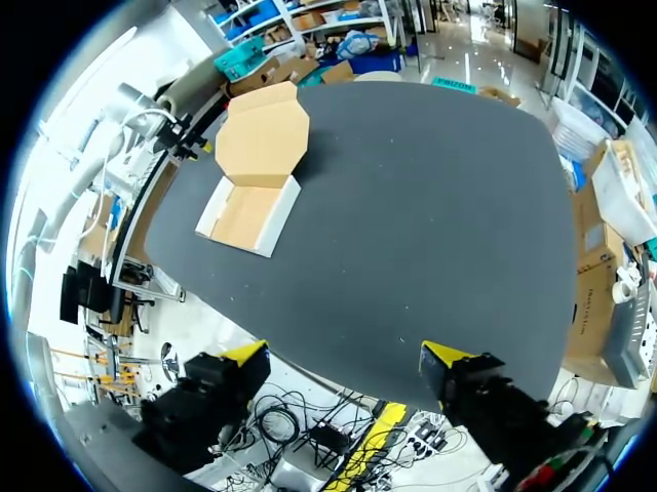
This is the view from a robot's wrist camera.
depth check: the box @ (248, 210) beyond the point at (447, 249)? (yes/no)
yes
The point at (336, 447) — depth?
74.9 cm
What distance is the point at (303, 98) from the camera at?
50.5 cm
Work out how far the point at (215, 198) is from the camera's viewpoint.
39.9 cm
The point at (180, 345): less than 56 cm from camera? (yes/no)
no
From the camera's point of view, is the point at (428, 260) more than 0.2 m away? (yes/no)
yes
